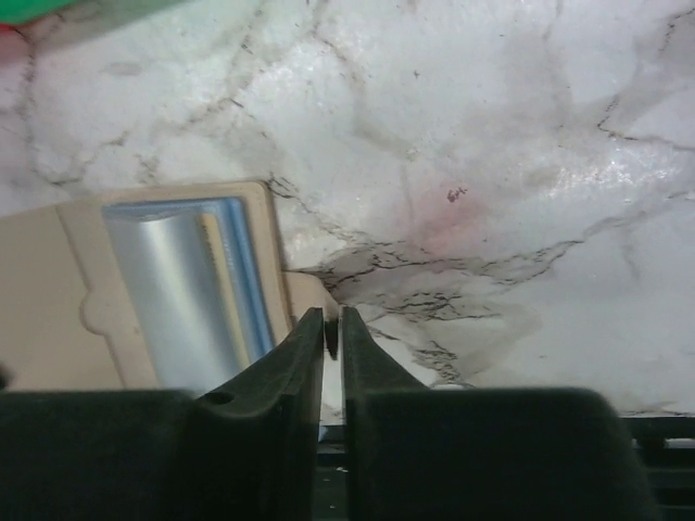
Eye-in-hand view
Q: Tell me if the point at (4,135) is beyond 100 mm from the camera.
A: Yes.
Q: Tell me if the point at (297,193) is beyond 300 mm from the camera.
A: No.
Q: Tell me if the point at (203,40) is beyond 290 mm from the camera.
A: No.
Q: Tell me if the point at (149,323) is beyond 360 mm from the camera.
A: No.
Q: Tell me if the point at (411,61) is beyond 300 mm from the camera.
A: No.
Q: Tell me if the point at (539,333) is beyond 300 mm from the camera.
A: No.
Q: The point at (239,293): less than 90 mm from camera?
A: No.
